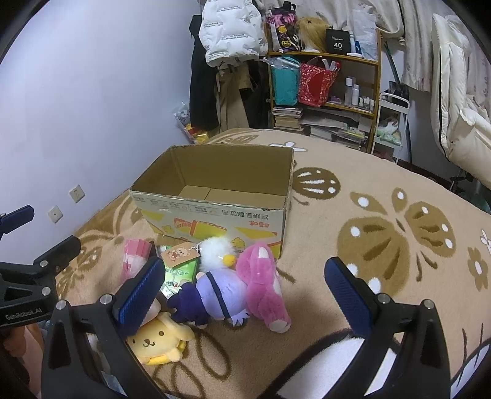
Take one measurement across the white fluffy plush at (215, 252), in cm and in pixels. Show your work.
Real size ≈ 4.7 cm
Edges: (200, 256), (234, 249)
Size in the image = √((234 - 200)² + (256 - 249)²) = 35 px
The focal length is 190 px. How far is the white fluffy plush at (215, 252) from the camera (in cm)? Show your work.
Depth = focal length · real size / size in the image = 190 · 4.7 / 35 = 25.5 cm
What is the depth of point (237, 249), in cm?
28.4
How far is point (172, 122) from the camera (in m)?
1.189
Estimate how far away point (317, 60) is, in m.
0.770
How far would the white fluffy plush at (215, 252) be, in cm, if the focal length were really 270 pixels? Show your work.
Depth = focal length · real size / size in the image = 270 · 4.7 / 35 = 36.3 cm
